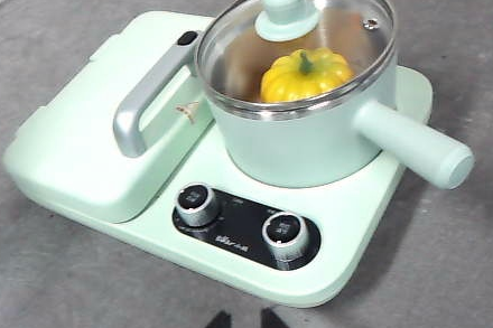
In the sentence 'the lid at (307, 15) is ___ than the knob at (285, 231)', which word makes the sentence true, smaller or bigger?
Bigger
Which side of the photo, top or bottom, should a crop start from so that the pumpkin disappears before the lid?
Bottom
